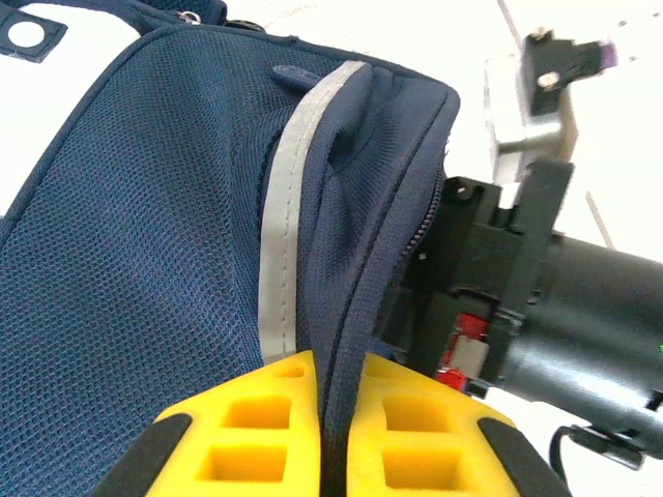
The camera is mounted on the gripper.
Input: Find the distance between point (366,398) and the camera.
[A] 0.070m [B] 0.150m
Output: A
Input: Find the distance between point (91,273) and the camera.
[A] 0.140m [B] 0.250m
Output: A
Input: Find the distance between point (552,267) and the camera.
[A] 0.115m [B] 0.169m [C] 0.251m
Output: A
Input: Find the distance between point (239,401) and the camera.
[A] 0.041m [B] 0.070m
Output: B
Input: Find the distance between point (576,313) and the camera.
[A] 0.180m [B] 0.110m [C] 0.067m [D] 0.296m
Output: B
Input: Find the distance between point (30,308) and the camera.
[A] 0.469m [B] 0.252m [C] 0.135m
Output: C
